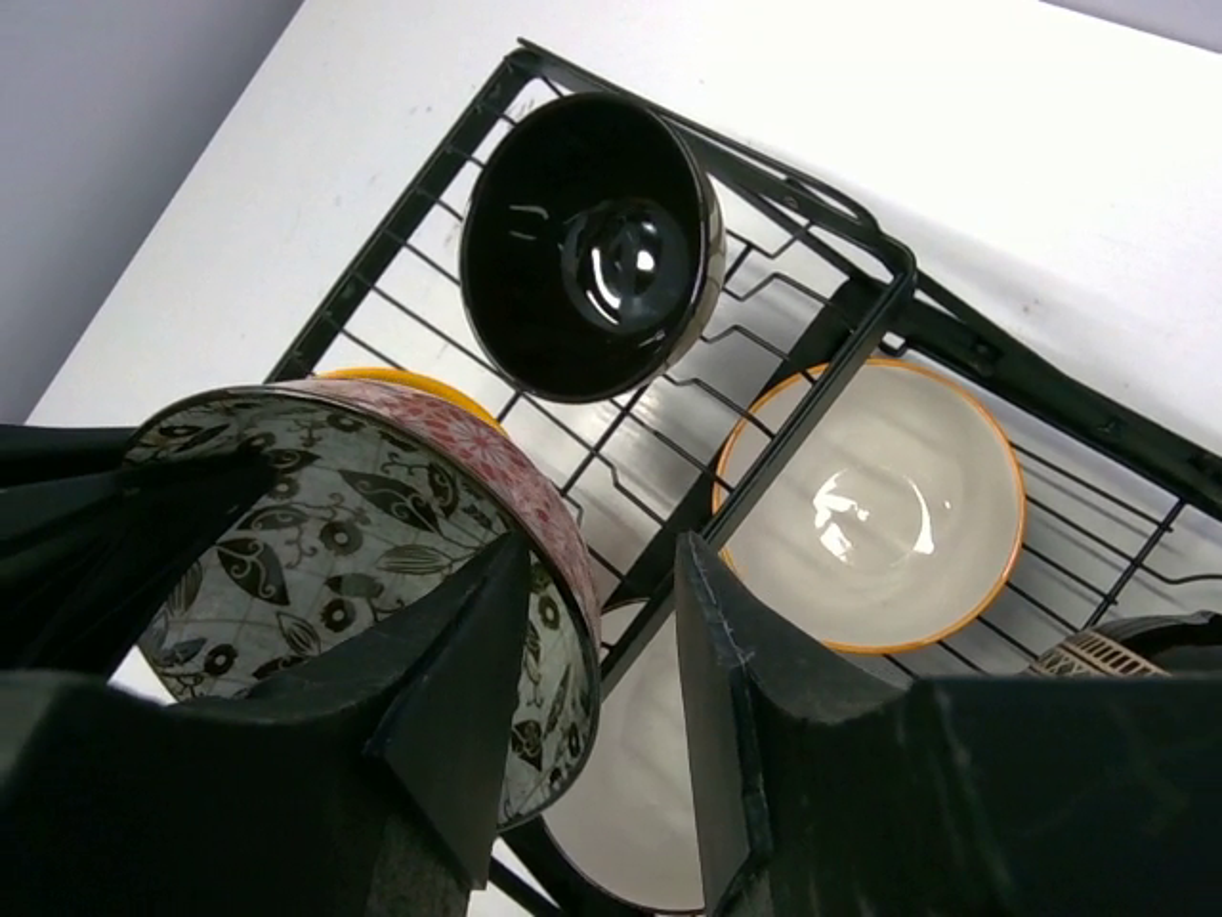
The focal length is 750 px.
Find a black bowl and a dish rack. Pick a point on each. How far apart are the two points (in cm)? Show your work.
Black bowl: pixel (592, 266), depth ≈ 32.2 cm
Dish rack: pixel (1121, 539), depth ≈ 29.7 cm
Gap across the image ≈ 24.1 cm
Depth gap = 32.2 - 29.7 = 2.5 cm
Straight-line distance = √(gap across the image² + depth gap²) = √(24.1² + 2.5²) = 24.2 cm
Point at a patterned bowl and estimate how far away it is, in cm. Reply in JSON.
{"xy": [396, 486], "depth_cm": 19.7}
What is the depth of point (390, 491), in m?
0.198
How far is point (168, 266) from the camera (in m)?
0.571
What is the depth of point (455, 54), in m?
0.512
